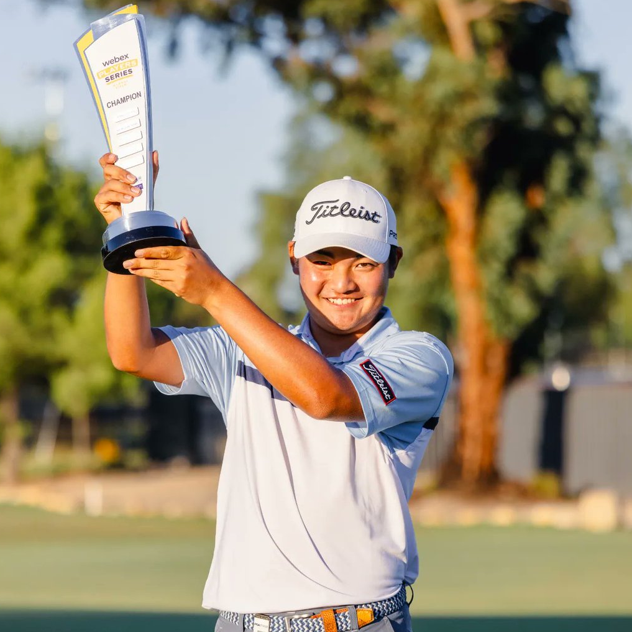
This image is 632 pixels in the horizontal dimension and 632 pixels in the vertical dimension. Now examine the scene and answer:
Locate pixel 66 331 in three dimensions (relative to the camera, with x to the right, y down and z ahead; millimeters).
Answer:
(-5519, 344, 29461)

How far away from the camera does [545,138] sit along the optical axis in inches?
923

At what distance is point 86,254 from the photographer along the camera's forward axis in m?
31.0

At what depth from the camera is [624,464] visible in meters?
26.6

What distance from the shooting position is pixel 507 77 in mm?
22687

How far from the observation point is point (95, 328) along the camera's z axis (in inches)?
1131

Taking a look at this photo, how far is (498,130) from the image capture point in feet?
77.4

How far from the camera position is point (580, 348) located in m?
72.7

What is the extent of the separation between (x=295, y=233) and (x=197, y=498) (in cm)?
2313

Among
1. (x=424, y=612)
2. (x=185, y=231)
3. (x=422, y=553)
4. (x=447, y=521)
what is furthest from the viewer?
(x=447, y=521)

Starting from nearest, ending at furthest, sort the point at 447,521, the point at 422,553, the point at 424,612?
the point at 424,612 → the point at 422,553 → the point at 447,521

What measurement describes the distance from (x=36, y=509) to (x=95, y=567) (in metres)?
9.42

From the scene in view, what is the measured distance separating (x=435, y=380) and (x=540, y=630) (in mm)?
7426

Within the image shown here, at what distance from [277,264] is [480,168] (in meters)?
20.4

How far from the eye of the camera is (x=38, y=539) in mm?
19074

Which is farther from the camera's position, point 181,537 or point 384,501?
point 181,537

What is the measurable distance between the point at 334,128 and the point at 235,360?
74.7 ft

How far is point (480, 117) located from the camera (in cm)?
2190

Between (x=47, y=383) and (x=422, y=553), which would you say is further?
(x=47, y=383)

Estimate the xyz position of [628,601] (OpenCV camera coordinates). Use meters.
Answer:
(2.80, 2.56, 12.01)

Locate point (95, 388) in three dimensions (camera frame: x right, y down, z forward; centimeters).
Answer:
(-485, 158, 2925)

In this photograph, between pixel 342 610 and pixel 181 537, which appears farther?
pixel 181 537

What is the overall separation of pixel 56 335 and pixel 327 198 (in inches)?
1055
